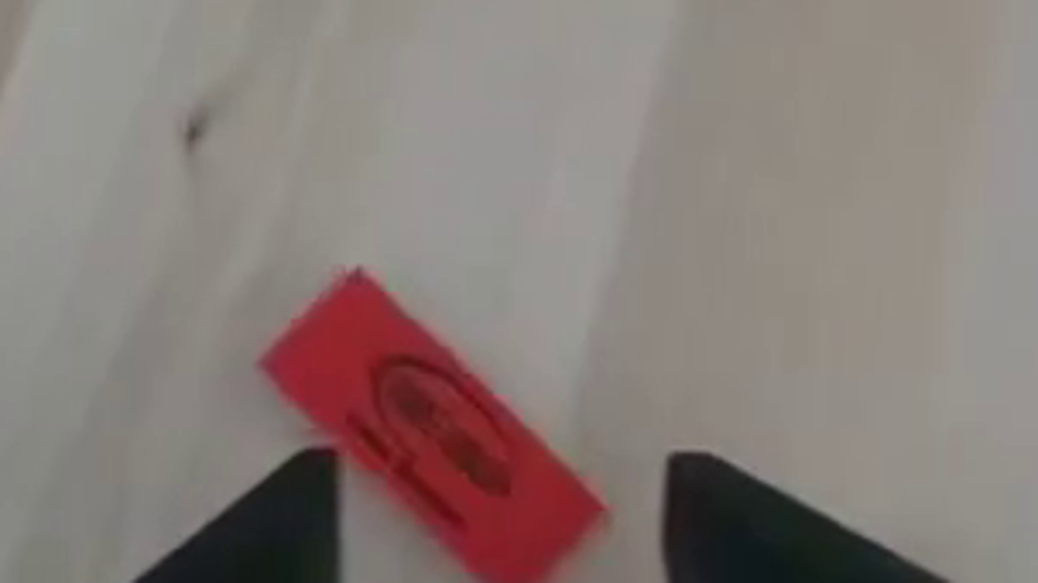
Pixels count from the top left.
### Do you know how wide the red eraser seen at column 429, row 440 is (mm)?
19

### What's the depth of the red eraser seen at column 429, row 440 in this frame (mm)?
153

